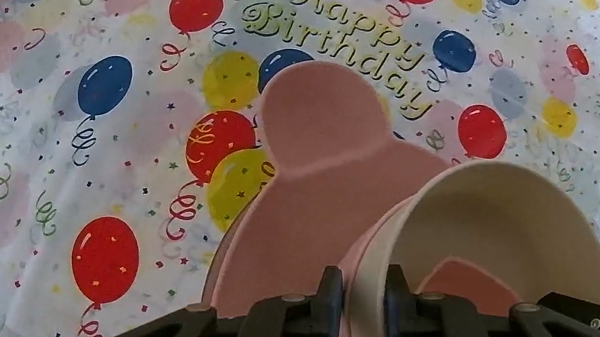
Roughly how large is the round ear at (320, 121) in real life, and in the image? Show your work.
Physical span ~ 5.4 cm
Edges: (298, 63), (335, 158)
Span in pixels = sqrt((335 - 298)**2 + (158 - 63)**2) = 102 px
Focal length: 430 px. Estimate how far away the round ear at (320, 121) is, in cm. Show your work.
Depth = focal length * physical span / span in pixels = 430 * 5.4 / 102 = 22.8 cm
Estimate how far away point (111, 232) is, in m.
0.22
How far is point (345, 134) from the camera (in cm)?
23.2
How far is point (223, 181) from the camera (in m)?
0.25
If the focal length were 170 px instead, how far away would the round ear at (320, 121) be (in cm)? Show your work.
Depth = focal length * physical span / span in pixels = 170 * 5.4 / 102 = 9.0 cm
